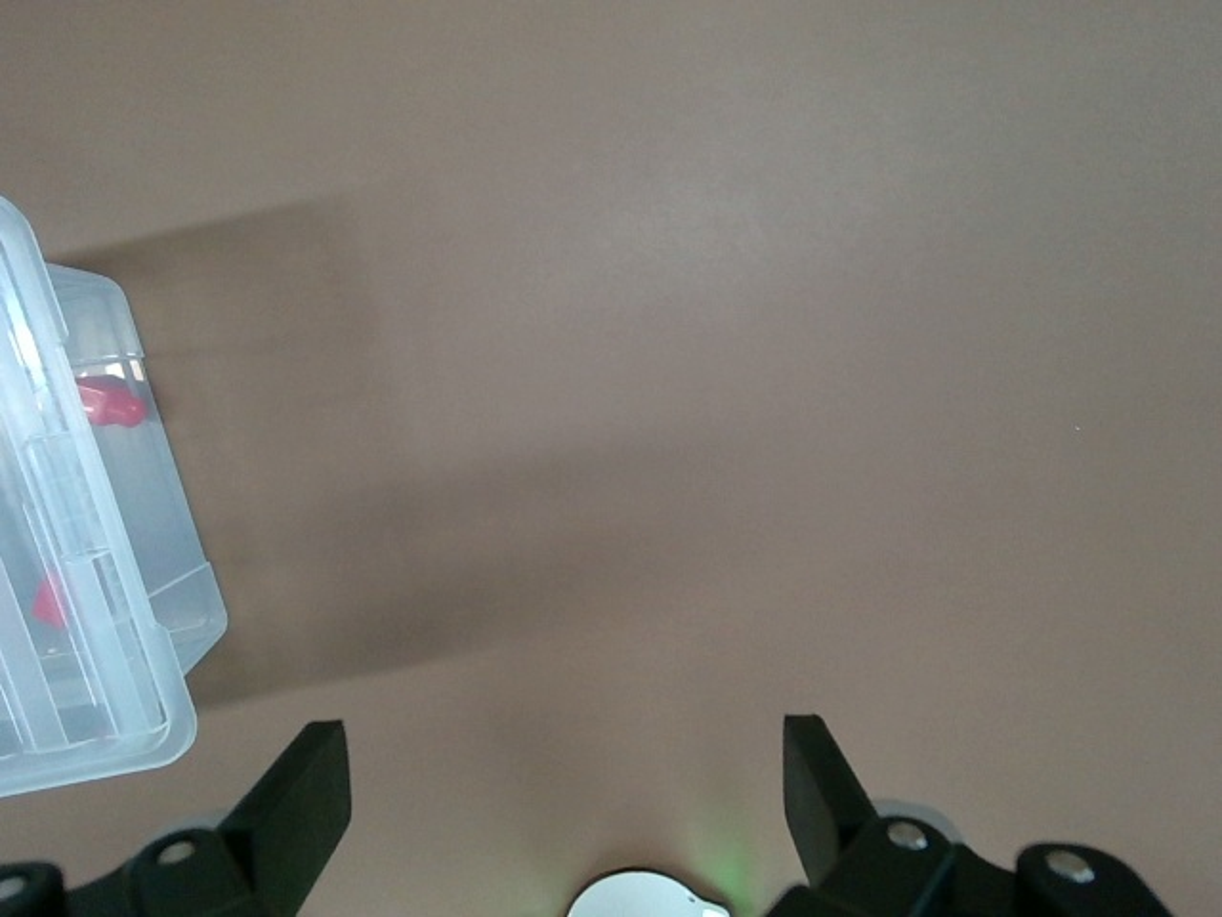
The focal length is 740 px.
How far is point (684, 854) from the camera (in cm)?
72.1
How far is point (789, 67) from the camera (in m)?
0.590
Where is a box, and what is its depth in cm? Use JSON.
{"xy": [111, 606], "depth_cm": 50.5}
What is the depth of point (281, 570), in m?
0.673
